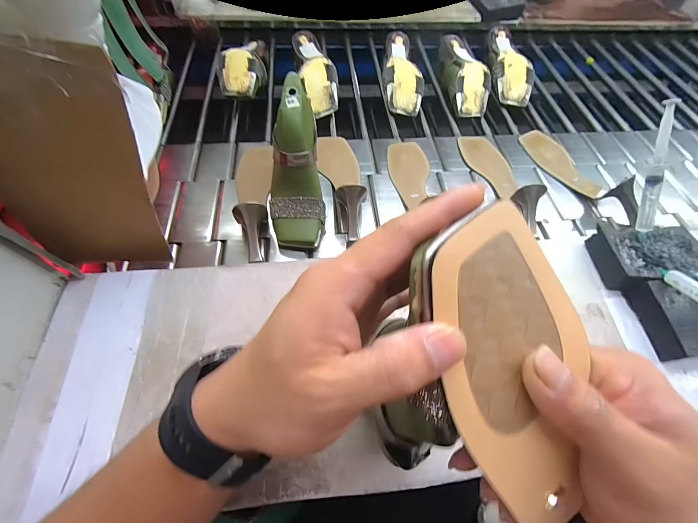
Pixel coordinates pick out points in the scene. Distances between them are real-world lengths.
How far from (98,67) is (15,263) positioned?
0.21 m

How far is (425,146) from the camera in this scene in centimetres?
60.5

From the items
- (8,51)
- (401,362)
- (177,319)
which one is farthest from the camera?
(177,319)

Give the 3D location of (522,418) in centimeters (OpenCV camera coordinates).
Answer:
(8.1, 7.3, 14.7)

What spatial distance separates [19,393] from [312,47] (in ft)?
2.41

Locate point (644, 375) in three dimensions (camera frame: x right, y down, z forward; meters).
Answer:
(0.138, 0.053, 0.146)

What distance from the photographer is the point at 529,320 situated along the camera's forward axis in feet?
0.50

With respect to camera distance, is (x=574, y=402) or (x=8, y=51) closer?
(x=574, y=402)

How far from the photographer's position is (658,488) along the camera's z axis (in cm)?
12.2

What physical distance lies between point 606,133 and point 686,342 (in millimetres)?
527

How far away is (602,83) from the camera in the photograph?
0.79 m

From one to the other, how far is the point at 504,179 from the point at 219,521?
83.9 cm

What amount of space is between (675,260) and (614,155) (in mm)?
345

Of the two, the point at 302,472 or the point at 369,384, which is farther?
the point at 302,472

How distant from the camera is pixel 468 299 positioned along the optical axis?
0.458 feet

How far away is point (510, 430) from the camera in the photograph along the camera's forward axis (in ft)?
0.48

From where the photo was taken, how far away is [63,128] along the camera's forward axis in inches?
10.68

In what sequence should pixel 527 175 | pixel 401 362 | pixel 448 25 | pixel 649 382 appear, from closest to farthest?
1. pixel 401 362
2. pixel 649 382
3. pixel 527 175
4. pixel 448 25

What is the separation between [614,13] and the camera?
91.5 centimetres

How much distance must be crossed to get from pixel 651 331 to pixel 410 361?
0.42 metres

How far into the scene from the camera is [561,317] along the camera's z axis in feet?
0.51

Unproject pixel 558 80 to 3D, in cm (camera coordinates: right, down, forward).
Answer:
(52.4, -45.4, 78.5)

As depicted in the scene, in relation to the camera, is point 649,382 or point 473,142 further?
point 473,142
